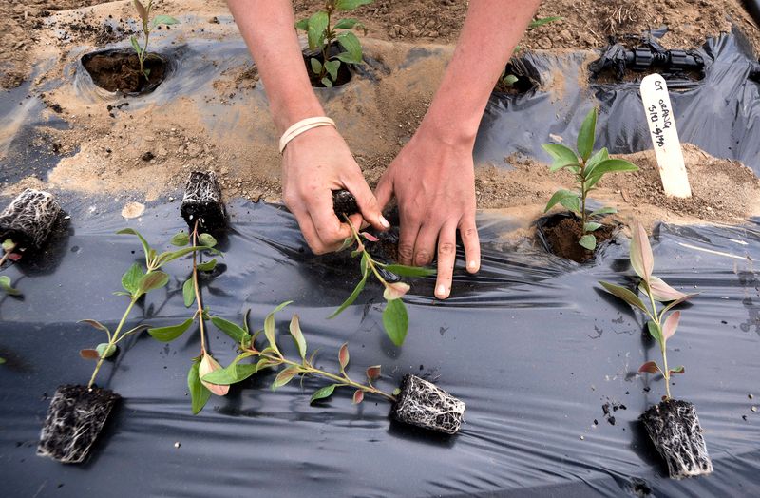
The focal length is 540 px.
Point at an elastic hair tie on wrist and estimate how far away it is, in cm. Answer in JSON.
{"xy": [303, 128], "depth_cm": 55.6}
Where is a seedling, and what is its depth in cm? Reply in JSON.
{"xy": [270, 356], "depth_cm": 50.0}
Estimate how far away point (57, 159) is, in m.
0.696
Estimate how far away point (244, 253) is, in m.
0.611
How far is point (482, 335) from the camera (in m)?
0.561
